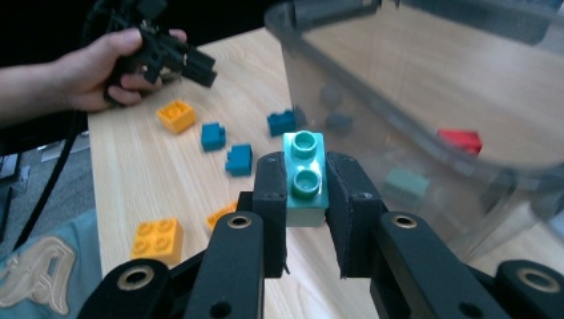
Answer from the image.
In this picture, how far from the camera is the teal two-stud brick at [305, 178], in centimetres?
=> 9.5 cm
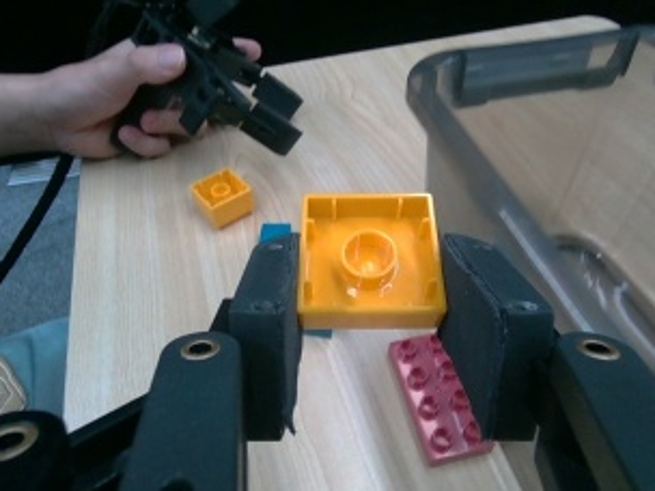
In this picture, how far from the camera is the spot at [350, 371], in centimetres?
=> 24.9 cm
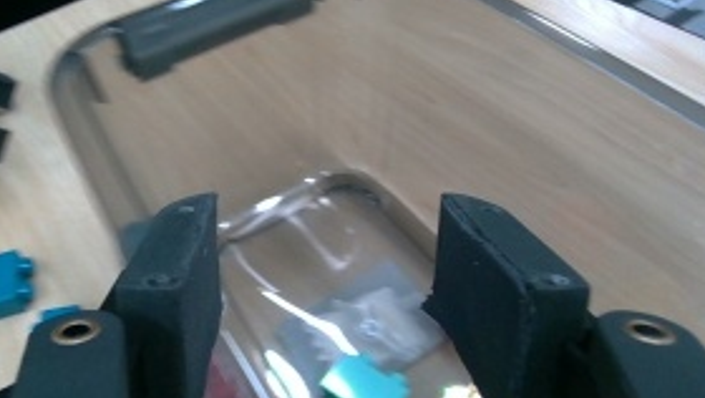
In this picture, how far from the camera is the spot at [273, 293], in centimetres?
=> 27.3 cm
